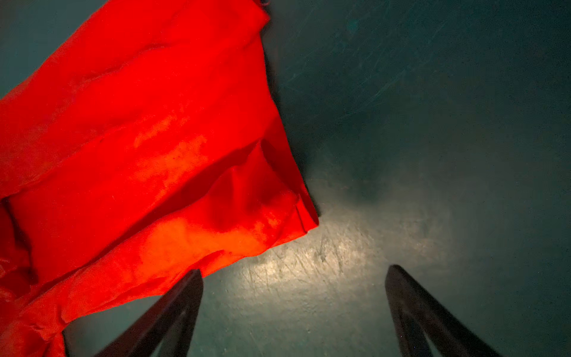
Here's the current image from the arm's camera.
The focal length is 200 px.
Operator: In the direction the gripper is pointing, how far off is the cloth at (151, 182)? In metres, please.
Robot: 0.105 m from the fingertips.
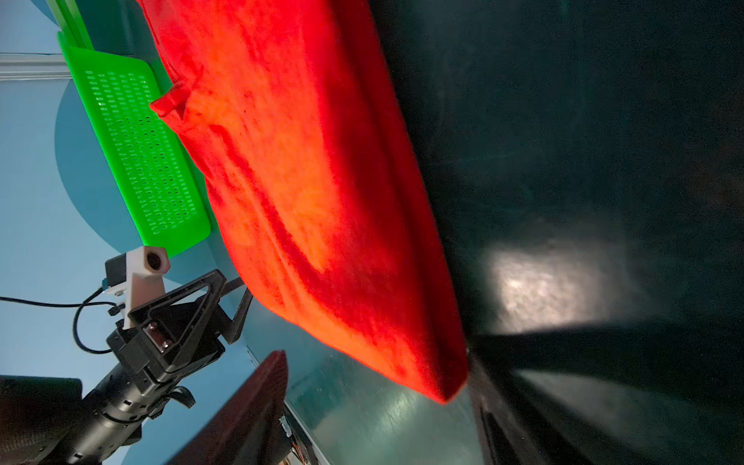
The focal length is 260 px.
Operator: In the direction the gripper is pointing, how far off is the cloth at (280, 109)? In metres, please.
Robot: 0.038 m from the fingertips.
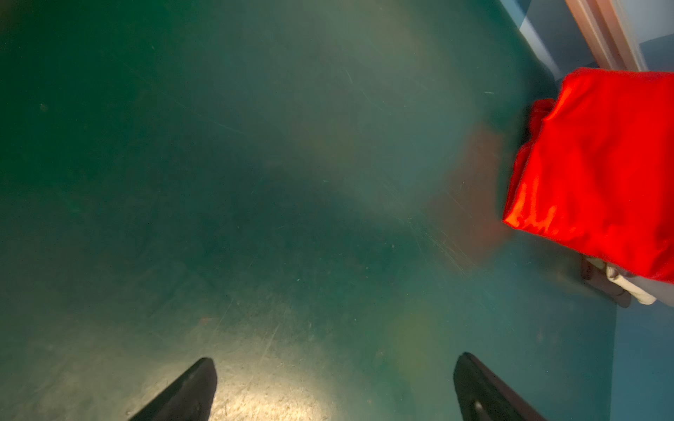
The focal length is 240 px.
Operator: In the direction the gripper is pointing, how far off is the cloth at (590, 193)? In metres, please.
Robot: 0.188 m from the fingertips.
